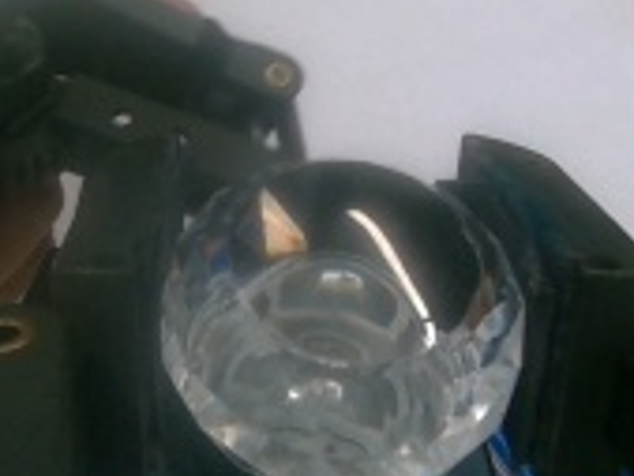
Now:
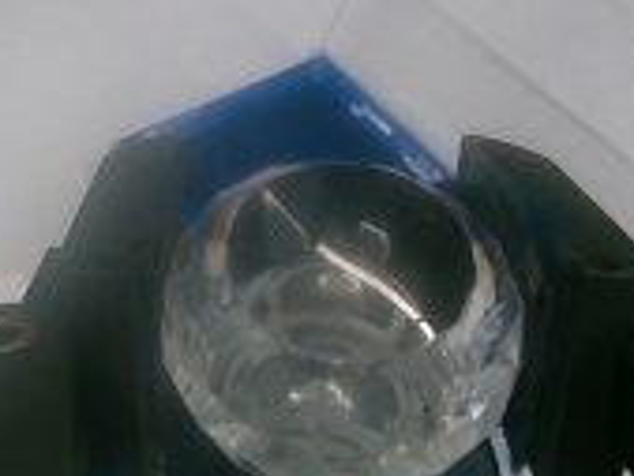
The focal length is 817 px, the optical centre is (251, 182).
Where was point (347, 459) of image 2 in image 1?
moved
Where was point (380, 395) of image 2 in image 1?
moved
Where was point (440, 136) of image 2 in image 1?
out of view
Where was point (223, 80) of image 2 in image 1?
hidden
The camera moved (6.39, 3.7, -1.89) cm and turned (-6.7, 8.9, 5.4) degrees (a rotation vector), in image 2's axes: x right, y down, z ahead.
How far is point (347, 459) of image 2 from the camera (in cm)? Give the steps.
In image 1: it moved, so can't triangulate
Estimated depth ≈ 8.0 cm
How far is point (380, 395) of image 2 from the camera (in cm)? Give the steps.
In image 1: it moved, so can't triangulate
Estimated depth ≈ 8.1 cm
